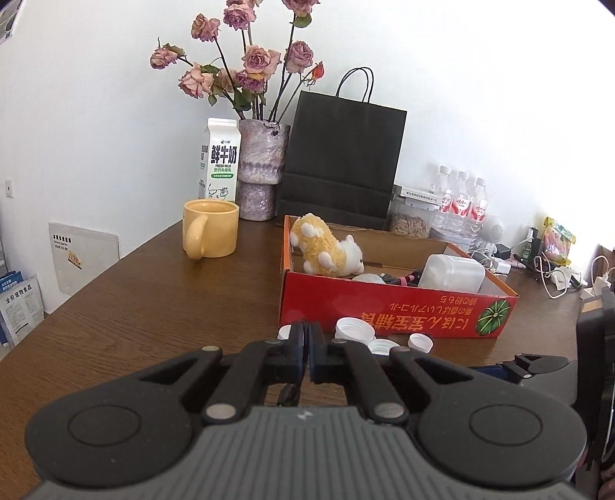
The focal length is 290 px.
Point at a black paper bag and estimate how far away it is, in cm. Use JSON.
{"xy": [342, 162], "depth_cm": 62.8}
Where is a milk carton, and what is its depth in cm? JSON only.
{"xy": [220, 165], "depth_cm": 58.4}
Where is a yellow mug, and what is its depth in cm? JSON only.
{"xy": [210, 233], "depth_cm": 43.2}
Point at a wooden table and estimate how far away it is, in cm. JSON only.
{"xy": [135, 300], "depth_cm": 30.3}
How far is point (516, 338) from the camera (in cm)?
35.3
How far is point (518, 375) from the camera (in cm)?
17.9
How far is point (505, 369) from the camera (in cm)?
20.8
